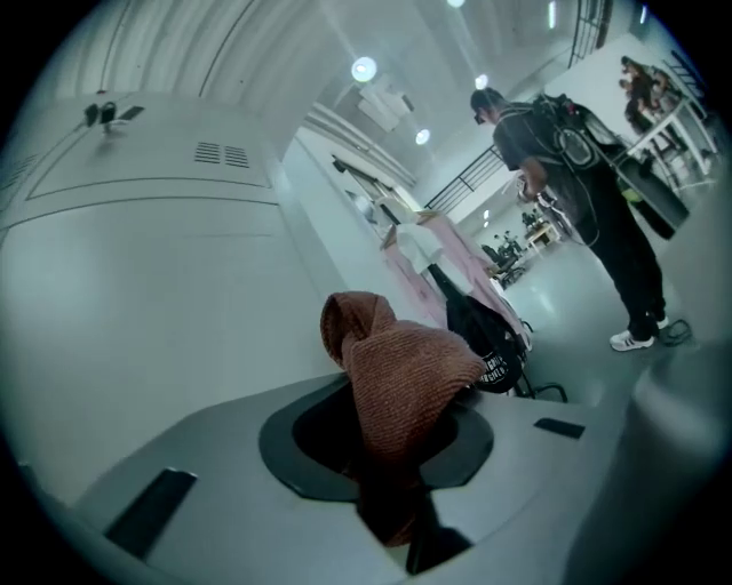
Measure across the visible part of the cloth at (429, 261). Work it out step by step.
Physical size ≈ 15.7 cm
Edges: (416, 272), (443, 251)
Apparent size = sqrt((443 - 416)^2 + (272 - 251)^2) = 34 px
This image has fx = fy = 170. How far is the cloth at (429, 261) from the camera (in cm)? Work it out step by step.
Depth = focal length * physical size / apparent size = 170 * 15.7 / 34 = 78.5 cm
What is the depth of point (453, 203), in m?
5.027
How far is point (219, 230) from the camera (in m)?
0.098
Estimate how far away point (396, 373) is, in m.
0.070
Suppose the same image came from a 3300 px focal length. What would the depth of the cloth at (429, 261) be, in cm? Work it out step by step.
Depth = focal length * physical size / apparent size = 3300 * 15.7 / 34 = 1523.8 cm
